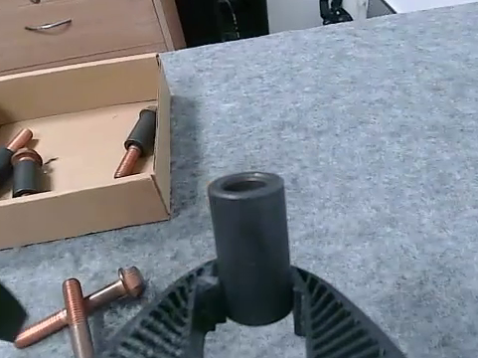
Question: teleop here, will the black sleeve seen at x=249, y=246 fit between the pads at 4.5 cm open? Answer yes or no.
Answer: Yes.

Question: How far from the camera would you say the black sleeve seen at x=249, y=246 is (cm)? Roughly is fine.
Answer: The depth is 12 cm.

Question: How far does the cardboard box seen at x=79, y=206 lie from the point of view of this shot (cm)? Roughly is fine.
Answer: Looks like 27 cm.

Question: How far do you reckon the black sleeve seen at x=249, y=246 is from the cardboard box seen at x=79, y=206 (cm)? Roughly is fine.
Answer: About 19 cm apart.

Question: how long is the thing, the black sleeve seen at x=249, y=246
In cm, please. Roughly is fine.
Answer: 4 cm end to end.

